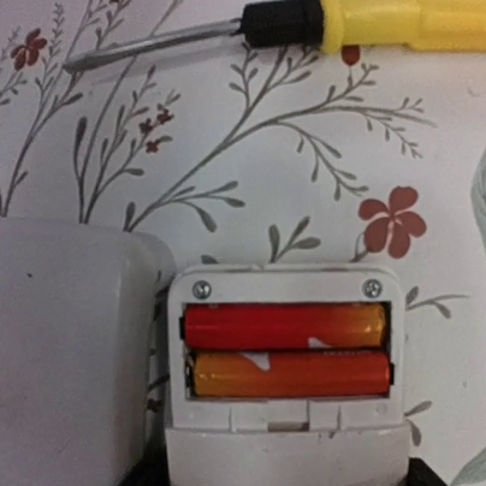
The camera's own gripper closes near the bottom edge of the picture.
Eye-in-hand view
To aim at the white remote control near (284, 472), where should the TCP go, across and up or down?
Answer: right 1 mm, then up 13 mm
